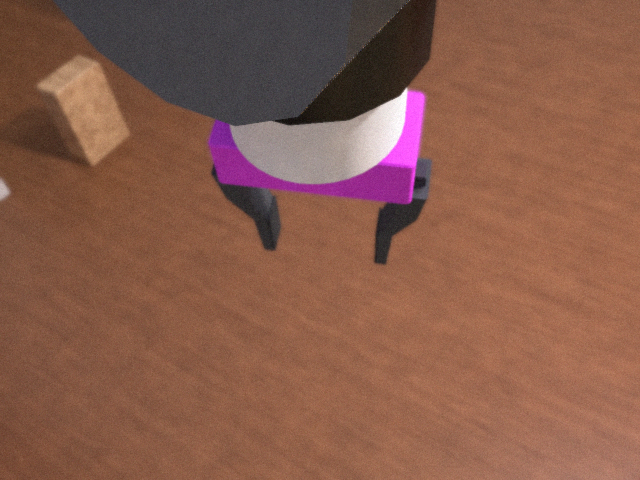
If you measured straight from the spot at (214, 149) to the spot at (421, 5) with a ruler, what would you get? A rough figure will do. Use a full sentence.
A straight line from the spot at (214, 149) to the spot at (421, 5) would be 4 inches long.
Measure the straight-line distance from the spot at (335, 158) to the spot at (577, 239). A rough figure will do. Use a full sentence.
The estimated distance from the spot at (577, 239) to the spot at (335, 158) is 66 inches.
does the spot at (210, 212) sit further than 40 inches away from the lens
Yep
